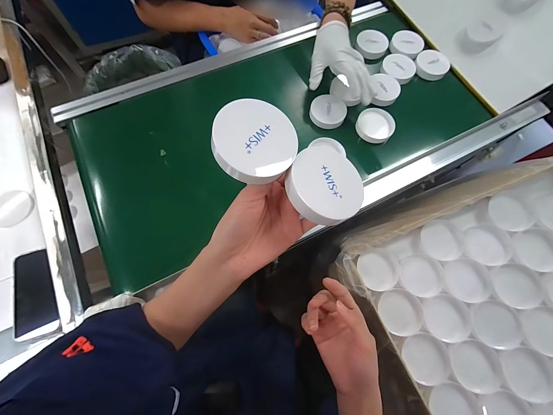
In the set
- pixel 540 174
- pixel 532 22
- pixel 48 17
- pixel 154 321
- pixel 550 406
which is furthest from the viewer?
pixel 48 17

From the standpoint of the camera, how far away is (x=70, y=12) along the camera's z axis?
4.091ft

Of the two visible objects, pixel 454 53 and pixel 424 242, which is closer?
pixel 424 242

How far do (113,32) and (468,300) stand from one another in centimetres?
206.3

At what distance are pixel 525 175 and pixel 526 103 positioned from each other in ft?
0.734

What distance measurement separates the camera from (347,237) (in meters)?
0.492

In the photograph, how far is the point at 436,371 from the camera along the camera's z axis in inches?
15.60

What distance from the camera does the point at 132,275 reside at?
0.433 meters

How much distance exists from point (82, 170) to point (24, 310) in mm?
262

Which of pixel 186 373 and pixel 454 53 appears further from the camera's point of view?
pixel 454 53

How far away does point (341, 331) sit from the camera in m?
0.313

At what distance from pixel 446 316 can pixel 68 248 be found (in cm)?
67.6

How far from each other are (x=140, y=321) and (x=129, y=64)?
1112mm

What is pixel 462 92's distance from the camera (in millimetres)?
559

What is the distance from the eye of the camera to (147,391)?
0.211 m

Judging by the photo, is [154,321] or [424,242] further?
[424,242]

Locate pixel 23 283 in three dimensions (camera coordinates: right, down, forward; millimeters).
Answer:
(-442, 132, 417)

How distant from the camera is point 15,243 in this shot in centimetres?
44.2

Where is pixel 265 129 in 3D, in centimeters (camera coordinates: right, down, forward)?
(-1.0, -7.1, 21.8)

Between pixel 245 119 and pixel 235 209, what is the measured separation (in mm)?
82

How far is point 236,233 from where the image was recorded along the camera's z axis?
22.2cm

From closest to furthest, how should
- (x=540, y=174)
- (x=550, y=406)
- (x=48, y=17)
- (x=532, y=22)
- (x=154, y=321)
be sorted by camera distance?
(x=154, y=321) < (x=550, y=406) < (x=540, y=174) < (x=532, y=22) < (x=48, y=17)

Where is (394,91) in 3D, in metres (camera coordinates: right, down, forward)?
(0.266, -0.260, 0.537)
